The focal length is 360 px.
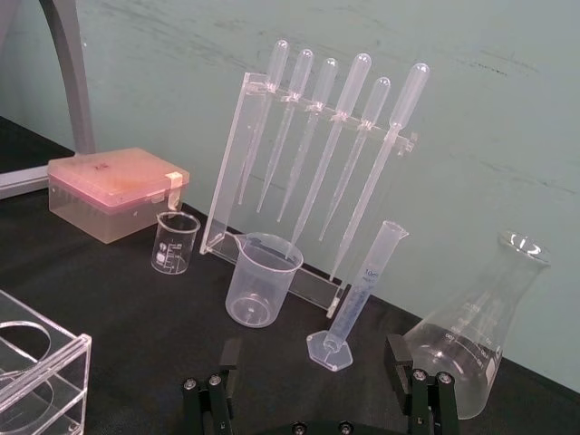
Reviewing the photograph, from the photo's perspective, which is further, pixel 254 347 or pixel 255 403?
pixel 254 347

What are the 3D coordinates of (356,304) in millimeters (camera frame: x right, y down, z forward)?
(49, 64, 277)

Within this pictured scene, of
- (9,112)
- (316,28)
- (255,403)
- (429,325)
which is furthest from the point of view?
(9,112)

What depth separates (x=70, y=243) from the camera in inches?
13.02

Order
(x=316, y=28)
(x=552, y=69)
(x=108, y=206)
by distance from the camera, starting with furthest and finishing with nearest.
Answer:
(x=316, y=28) → (x=552, y=69) → (x=108, y=206)

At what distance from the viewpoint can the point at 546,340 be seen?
2.053 feet

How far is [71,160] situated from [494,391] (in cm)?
47.5

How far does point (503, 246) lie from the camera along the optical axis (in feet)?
0.831

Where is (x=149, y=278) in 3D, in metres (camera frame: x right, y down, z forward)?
(-0.132, 0.051, 0.325)

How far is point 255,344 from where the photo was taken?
0.980ft

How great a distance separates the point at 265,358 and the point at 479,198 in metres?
0.473

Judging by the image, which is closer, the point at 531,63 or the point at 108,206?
the point at 108,206

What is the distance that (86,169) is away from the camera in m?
0.345

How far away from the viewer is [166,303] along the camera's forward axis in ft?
1.004

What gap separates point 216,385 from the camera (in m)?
0.145

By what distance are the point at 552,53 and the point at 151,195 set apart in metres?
0.569

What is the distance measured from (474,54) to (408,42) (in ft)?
0.326

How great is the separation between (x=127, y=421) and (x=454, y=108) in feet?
1.903

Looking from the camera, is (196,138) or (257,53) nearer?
(257,53)

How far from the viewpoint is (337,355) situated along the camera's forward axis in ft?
1.031

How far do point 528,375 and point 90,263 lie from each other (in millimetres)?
465

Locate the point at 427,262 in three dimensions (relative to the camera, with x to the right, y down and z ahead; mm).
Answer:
(245, 72, 653)

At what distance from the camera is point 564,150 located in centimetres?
53.3
